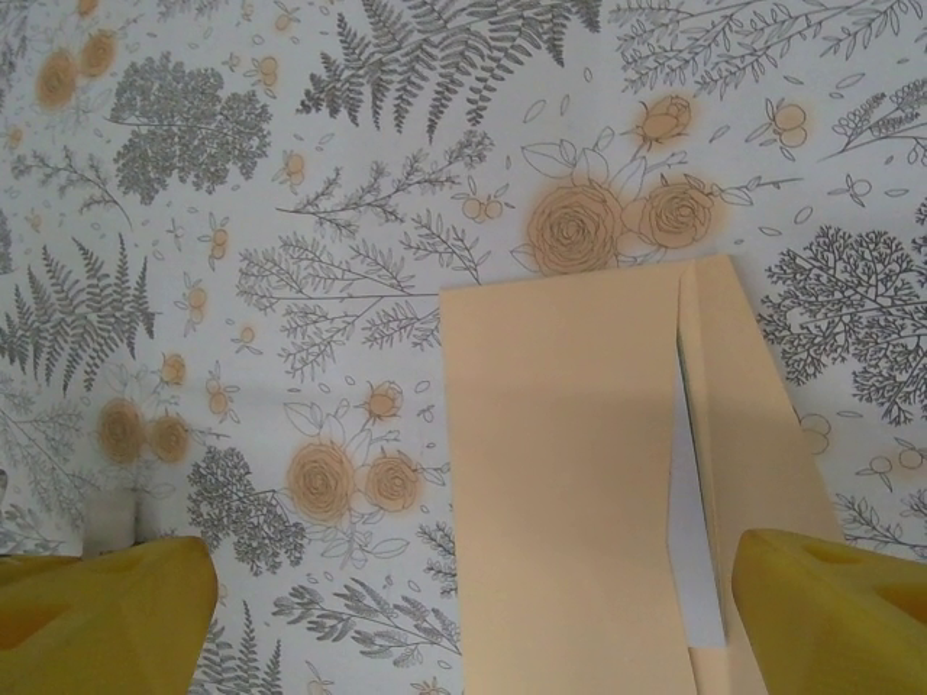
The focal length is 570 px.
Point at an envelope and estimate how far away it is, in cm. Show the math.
Pixel: (561, 362)
Edges: (453, 493), (815, 470)
Span in pixels = sqrt((815 - 453)^2 + (493 - 470)^2) = 363 px
Actual span: about 14.4 cm
Depth = focal length * actual span / span in pixels = 570 * 14.4 / 363 = 22.6 cm
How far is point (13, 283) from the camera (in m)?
0.383
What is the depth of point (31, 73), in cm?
38.3
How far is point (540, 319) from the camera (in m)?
0.244
